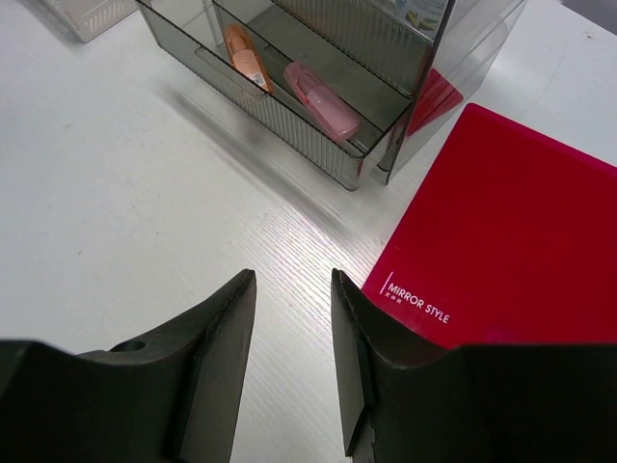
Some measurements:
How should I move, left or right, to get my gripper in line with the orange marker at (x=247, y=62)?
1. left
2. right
1
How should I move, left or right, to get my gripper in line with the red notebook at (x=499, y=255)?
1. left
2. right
2
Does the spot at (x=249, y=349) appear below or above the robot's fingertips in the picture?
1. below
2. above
1
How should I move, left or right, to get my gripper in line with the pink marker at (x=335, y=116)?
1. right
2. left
1
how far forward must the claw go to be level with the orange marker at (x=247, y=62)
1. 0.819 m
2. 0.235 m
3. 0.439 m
2
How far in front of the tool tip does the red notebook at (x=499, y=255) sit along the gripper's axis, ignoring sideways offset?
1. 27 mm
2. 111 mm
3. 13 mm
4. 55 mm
2
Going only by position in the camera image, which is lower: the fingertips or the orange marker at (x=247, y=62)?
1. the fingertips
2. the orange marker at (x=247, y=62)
1
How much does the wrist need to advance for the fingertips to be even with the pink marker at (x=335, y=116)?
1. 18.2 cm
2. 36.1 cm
1
